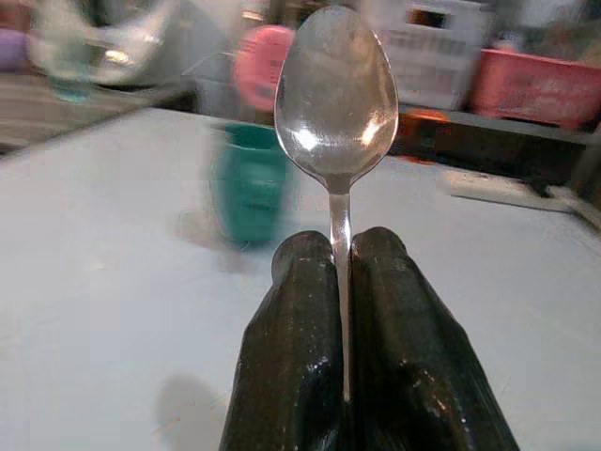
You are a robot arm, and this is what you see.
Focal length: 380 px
(1) Locate the shiny silver metal spoon with one point. It may not be in the frame, in which case answer "n/a".
Solution: (334, 99)
